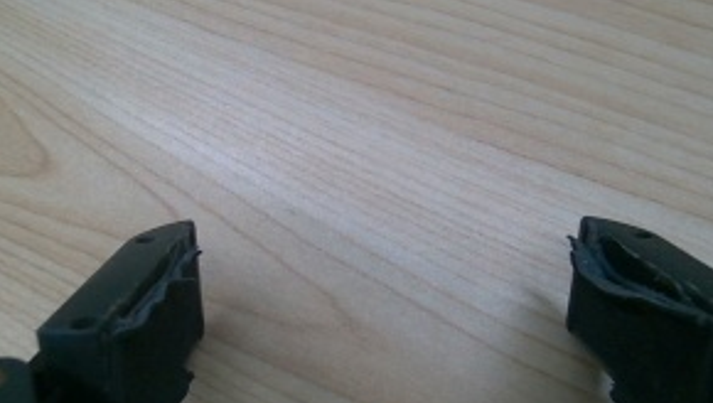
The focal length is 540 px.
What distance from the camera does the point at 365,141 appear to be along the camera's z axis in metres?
0.128

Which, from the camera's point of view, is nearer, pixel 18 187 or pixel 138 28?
pixel 18 187

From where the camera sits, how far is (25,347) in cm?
10.0

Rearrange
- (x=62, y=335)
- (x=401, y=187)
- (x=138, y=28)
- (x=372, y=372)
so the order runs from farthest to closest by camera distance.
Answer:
1. (x=138, y=28)
2. (x=401, y=187)
3. (x=372, y=372)
4. (x=62, y=335)

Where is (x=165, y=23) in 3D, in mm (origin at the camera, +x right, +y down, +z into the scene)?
(-53, -49, 147)

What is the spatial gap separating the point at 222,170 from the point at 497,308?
0.221 ft

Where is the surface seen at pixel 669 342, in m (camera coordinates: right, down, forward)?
(0.039, 0.018, 0.067)

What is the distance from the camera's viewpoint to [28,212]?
0.115 m

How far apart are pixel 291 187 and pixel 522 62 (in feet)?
0.232

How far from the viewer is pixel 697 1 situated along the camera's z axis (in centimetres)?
15.7

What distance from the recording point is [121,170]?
0.399ft

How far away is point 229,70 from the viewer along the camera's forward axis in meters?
0.138

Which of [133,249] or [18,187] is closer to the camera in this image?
[133,249]

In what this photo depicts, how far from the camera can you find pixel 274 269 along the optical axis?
0.110 meters

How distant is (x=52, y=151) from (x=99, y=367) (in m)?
0.083

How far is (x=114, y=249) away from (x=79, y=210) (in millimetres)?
14

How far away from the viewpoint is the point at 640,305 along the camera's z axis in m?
0.071

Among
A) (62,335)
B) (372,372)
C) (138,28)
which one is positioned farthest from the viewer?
(138,28)

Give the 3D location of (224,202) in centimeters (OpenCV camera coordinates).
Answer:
(-2.9, 0.0, 11.8)

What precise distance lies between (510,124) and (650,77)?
4.2 centimetres

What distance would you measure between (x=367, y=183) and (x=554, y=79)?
58 mm

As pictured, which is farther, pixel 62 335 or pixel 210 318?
pixel 210 318

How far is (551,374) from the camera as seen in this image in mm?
101
